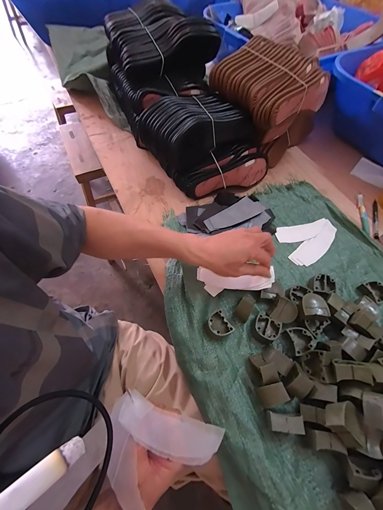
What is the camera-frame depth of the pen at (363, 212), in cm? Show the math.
Edges: (359, 194), (368, 236)
True span across the view ≈ 10.9 cm
Span in pixels = √((368 - 359)² + (236 - 194)²) = 43 px
Focal length ≈ 220 px
Distance = focal length · true span / span in pixels = 220 · 10.9 / 43 = 55.8 cm
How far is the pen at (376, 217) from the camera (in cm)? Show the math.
Edges: (374, 199), (375, 239)
True span across the view ≈ 9.8 cm
Span in pixels = √((375 - 374)² + (239 - 199)²) = 40 px
Distance = focal length · true span / span in pixels = 220 · 9.8 / 40 = 53.9 cm
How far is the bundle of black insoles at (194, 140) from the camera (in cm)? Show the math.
Edges: (143, 142), (258, 142)
True span across the view ≈ 28.5 cm
Span in pixels = 258 - 143 = 115 px
Distance = focal length · true span / span in pixels = 220 · 28.5 / 115 = 54.5 cm
